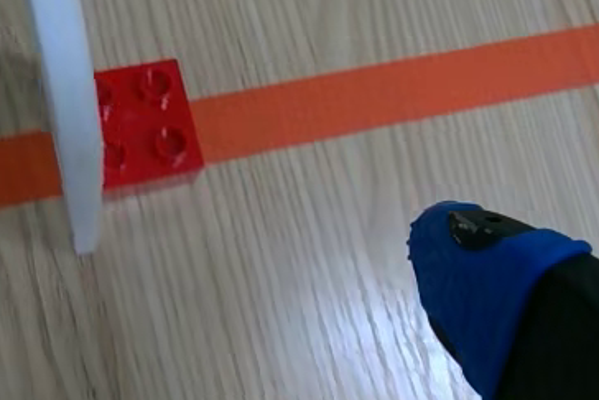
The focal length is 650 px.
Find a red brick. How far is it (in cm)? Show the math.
Pixel: (152, 127)
Edge pixels: (134, 66), (155, 179)
Span in the image = sqrt((155 - 134)**2 + (179 - 66)**2) = 115 px
True span ~ 3.1 cm
Distance = focal length * true span / span in the image = 650 * 3.1 / 115 = 17.5 cm
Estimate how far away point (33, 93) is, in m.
0.19
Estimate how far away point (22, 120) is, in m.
0.19
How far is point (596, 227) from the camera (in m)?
0.20
